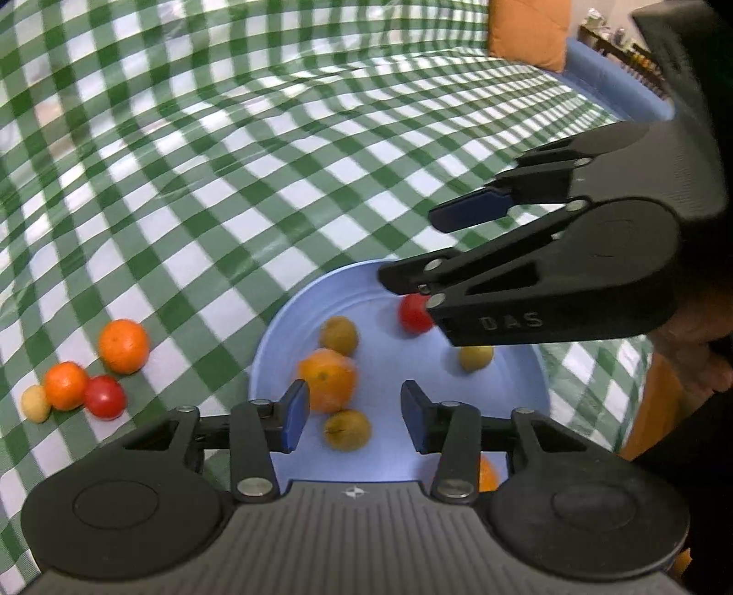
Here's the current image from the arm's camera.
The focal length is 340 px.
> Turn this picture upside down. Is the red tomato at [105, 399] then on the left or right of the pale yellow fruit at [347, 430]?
Right.
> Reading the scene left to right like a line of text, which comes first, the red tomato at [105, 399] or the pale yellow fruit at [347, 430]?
The red tomato.
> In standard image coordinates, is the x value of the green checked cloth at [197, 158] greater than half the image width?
No.
